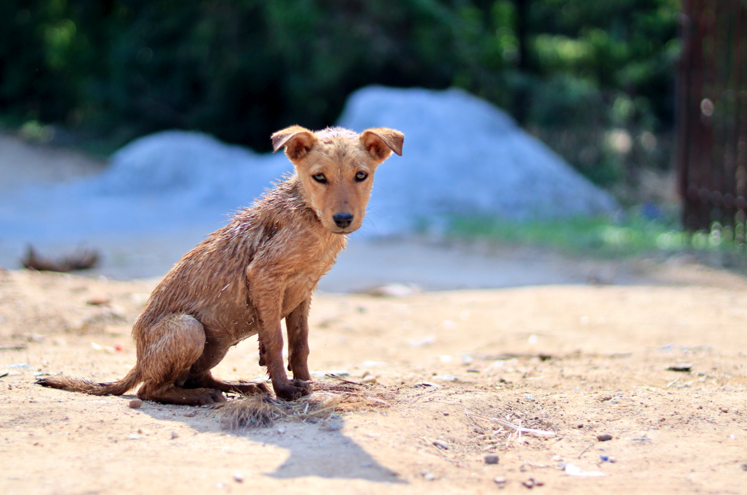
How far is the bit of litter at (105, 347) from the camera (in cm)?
506.6
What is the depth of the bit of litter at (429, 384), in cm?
418.4
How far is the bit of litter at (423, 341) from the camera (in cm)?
584.4
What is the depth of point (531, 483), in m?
2.904
